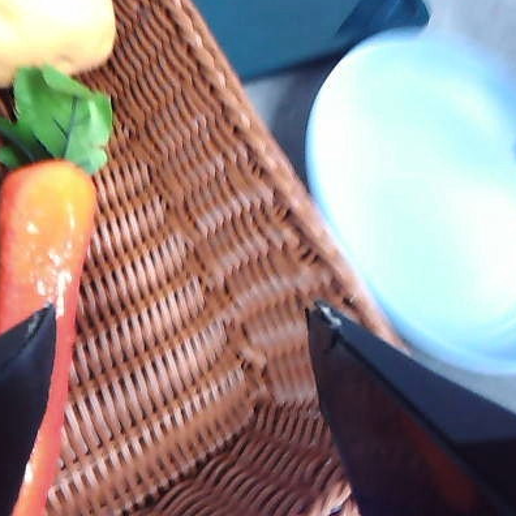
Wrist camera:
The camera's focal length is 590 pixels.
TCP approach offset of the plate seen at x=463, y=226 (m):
0.232
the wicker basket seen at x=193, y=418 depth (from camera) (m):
0.258
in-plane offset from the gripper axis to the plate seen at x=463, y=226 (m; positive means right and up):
[0.176, -0.073]
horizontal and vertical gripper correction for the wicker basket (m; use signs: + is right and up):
[0.004, -0.106]
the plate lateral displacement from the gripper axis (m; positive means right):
0.176
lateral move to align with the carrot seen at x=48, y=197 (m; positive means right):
-0.050
